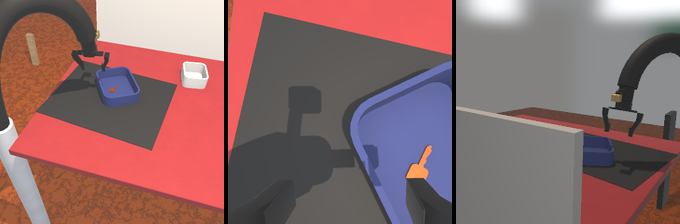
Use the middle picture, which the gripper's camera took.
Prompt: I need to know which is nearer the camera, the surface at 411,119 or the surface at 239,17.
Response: surface at 411,119

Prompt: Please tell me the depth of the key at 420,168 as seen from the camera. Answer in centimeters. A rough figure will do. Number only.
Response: 19

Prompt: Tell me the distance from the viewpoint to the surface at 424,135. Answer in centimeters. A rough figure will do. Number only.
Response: 20

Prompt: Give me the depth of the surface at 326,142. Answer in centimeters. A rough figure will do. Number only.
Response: 21

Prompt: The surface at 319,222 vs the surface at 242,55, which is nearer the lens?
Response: surface at 319,222

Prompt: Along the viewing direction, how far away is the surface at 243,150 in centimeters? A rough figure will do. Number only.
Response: 22

